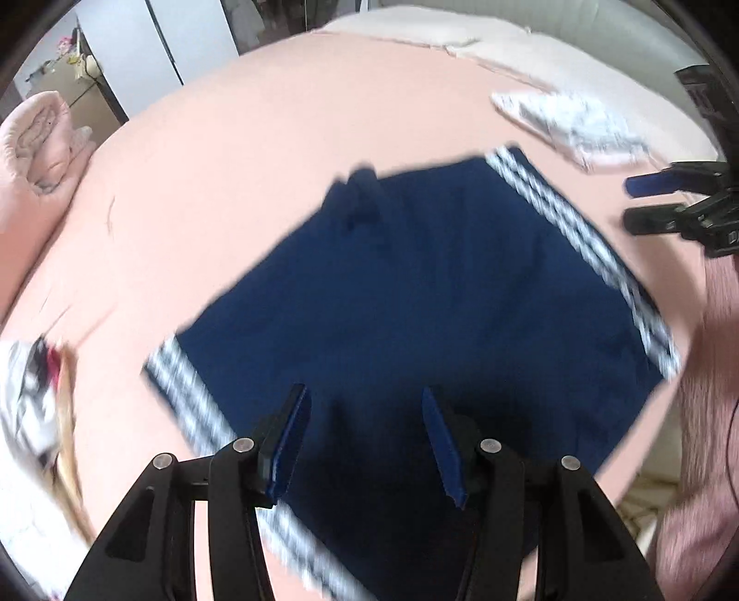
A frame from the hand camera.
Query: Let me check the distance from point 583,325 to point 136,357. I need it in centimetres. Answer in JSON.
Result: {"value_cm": 32.9}
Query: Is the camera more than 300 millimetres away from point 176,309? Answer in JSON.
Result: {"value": false}
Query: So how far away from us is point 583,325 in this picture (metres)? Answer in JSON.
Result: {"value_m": 0.133}
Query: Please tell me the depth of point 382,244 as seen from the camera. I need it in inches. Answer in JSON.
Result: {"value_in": 6.5}
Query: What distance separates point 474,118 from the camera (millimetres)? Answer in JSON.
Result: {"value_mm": 273}
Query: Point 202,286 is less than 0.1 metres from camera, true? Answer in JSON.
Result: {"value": false}
